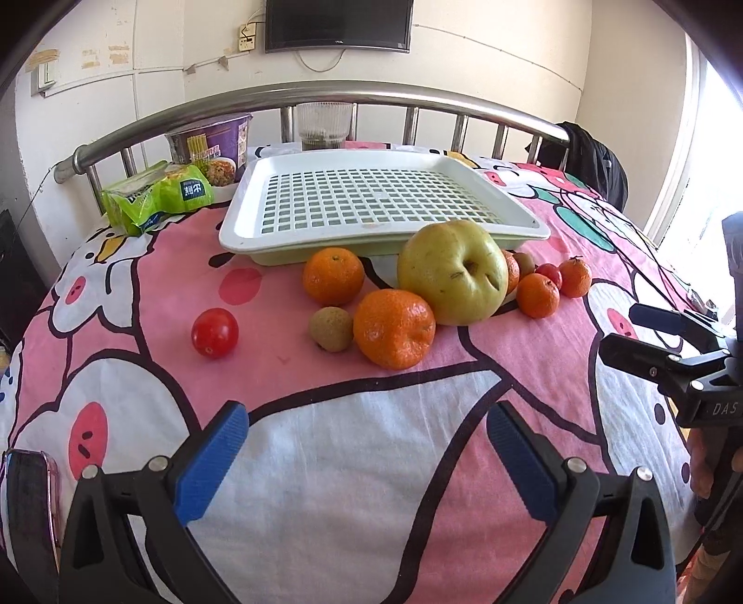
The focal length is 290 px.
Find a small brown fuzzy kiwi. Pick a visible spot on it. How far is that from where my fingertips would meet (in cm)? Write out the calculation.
Where the fingertips would meet: at (366, 394), depth: about 13.1 cm
Small brown fuzzy kiwi: at (330, 328), depth: about 16.1 cm
Forward = object depth - fingertip depth = 16.1 - 13.1 = 3.0 cm
Right of the fingertips: about -2.1 cm
Down from the fingertips: about -3.0 cm
Straight-line distance = sqrt(forward^2 + right^2 + down^2) = sqrt(3.0^2 + (-2.1)^2 + (-3.0)^2) = 4.7 cm
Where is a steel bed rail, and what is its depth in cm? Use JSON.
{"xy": [324, 92], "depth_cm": 45.4}
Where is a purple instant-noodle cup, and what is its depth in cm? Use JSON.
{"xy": [218, 141], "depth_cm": 28.3}
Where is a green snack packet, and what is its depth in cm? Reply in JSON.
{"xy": [158, 194], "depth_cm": 24.3}
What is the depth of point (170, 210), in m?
0.264
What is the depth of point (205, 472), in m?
0.069
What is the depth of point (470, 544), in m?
0.098
